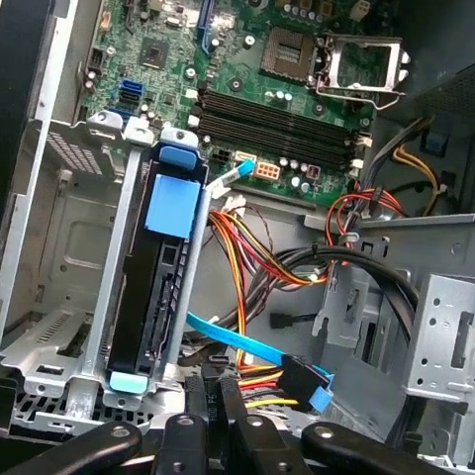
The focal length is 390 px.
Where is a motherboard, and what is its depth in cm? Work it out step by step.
Position in the image: (221, 69)
Endpoints: (92, 49), (373, 108)
Apparent size = √((373 − 92)² + (108 − 49)²) = 287 px
Physical size ≈ 23.9 cm
Distance = focal length × physical size / apparent size = 390 × 23.9 / 287 = 32.5 cm
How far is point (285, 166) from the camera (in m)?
0.33
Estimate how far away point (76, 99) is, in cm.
31.0
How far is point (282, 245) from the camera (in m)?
0.34
